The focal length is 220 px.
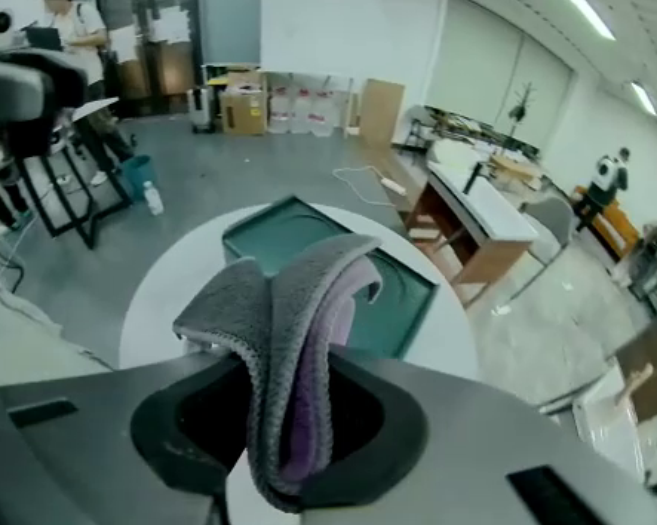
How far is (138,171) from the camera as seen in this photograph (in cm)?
106.1

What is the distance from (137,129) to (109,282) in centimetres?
272.6

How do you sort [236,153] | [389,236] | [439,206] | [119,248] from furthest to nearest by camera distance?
[236,153]
[439,206]
[119,248]
[389,236]

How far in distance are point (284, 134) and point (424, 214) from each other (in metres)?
1.894

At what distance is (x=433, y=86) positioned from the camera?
2696mm

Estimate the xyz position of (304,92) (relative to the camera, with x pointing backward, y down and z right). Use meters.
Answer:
(-2.178, -1.979, -0.206)

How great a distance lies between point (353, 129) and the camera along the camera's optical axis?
2934 millimetres

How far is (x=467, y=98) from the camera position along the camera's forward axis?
9.435 feet

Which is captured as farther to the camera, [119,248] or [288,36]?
[288,36]

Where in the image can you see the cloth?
(286,337)

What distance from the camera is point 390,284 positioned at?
27.1 cm

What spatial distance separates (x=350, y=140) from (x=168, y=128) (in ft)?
8.055

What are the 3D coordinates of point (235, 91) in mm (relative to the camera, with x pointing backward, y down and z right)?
(-1896, -1896, -973)

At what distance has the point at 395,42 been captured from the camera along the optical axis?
2.139m

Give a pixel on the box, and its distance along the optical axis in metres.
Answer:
(401, 292), 0.266 metres

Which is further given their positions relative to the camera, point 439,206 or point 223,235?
point 439,206

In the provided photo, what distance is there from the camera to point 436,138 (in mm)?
2937

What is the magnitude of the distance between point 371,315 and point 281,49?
324.9 centimetres

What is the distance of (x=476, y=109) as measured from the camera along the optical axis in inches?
119.08
